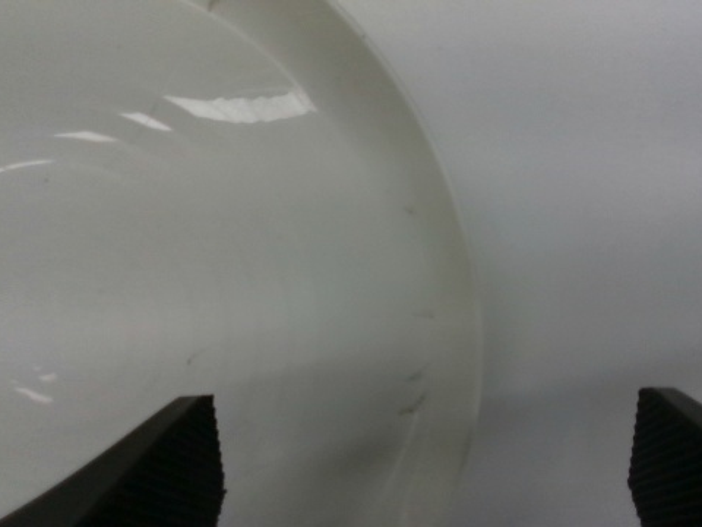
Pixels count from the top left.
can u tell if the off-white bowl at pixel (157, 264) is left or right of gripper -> left
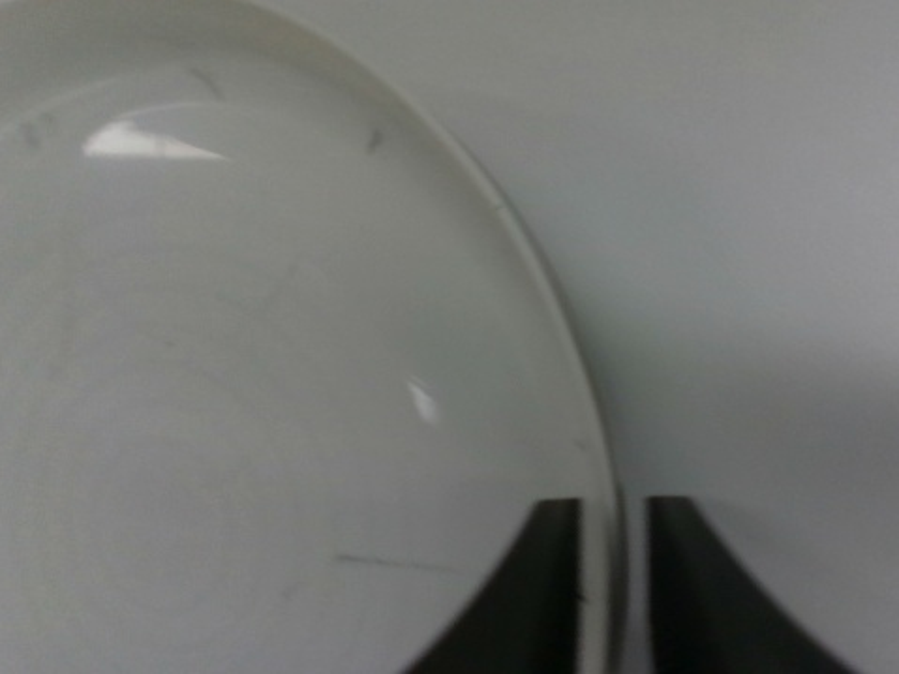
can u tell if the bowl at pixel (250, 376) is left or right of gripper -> left
